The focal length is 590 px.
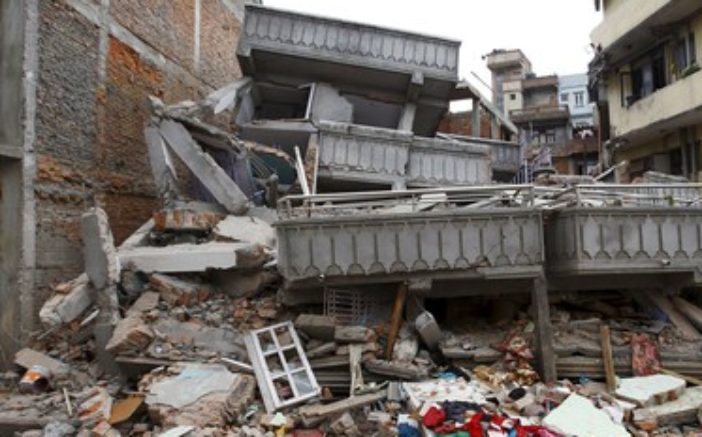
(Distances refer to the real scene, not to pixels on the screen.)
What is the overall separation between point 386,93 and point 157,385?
10.7 m

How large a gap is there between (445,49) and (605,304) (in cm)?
871

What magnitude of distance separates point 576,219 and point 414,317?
2.90 meters

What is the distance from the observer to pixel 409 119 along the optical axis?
16.3 m

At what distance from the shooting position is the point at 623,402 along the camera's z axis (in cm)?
741

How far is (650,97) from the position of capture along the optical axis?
54.3ft

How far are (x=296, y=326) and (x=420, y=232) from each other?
7.80ft

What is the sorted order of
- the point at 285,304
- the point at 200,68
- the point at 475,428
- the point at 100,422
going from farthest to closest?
1. the point at 200,68
2. the point at 285,304
3. the point at 100,422
4. the point at 475,428

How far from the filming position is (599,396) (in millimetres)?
7560

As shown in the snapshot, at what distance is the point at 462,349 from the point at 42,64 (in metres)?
9.32

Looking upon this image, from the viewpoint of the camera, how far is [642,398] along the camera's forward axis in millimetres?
7276

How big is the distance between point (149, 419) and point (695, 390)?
7414mm

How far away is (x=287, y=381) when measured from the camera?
850 centimetres

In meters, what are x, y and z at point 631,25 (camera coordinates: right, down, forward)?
(8.64, -5.96, 17.27)

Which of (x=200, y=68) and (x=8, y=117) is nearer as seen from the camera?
(x=8, y=117)

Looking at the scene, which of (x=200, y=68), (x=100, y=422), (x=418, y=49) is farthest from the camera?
(x=200, y=68)

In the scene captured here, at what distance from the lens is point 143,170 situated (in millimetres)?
15252

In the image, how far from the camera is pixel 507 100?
43.5 metres

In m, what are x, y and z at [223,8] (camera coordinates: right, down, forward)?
(-4.07, -6.85, 20.20)

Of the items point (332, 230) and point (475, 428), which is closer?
point (475, 428)

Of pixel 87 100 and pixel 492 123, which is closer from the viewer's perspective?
pixel 87 100

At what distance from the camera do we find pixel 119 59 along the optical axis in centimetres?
1431

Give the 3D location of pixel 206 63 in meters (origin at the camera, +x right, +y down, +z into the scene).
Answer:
(-4.29, -4.70, 18.78)
